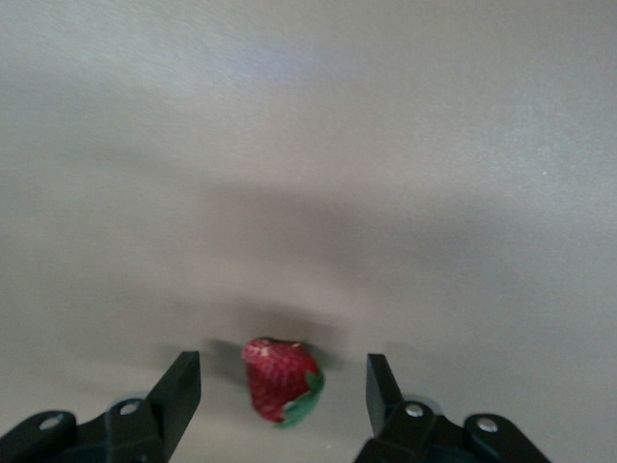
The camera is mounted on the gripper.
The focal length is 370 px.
Determine whether the strawberry at (285,376) is within 3.2 centimeters of the end-effector fingertips. Yes.
